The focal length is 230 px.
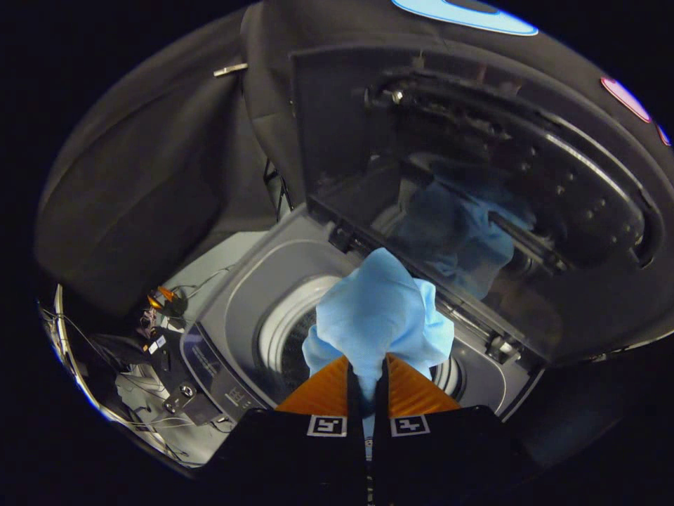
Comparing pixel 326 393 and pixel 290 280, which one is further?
pixel 290 280

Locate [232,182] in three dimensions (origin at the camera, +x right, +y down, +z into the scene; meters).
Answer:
(-0.475, -0.357, 0.905)

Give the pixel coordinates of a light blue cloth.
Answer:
[375,313]

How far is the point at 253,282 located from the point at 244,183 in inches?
34.52

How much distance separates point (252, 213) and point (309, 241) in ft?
3.32

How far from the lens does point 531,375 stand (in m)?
0.15

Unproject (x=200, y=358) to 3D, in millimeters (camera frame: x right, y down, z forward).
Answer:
(-161, 131, 200)

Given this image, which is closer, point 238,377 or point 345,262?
point 238,377

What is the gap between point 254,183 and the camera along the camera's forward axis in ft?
3.23

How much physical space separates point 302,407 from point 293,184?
38.03 inches

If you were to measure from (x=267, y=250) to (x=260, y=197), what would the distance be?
921 millimetres

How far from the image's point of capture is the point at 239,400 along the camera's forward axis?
0.17 m

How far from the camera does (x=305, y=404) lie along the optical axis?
0.08 meters

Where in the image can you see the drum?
(280,337)

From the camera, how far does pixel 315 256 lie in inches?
10.71

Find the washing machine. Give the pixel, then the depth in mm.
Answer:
[234, 295], 238 mm

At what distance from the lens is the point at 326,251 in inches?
10.47

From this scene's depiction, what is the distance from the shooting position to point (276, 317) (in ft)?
0.92

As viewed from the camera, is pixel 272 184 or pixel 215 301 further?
pixel 272 184

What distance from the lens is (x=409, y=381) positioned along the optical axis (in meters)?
0.09
